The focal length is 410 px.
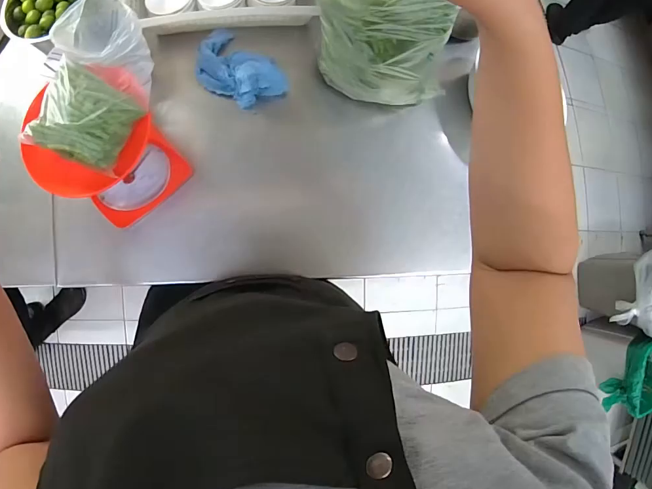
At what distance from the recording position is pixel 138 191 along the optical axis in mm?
509

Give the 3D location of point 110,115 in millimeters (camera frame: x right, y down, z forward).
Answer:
(-222, -144, 373)

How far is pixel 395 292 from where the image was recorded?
1.519 metres

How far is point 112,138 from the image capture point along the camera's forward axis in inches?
14.78

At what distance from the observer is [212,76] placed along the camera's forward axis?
538 mm

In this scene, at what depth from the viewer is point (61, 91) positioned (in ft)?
1.153

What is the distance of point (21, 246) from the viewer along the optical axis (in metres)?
0.508

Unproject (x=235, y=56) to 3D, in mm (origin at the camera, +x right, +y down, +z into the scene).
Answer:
(-118, -282, 546)

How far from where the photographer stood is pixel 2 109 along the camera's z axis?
1.669 feet

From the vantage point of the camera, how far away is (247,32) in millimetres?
588

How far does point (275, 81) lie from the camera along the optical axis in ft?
1.777
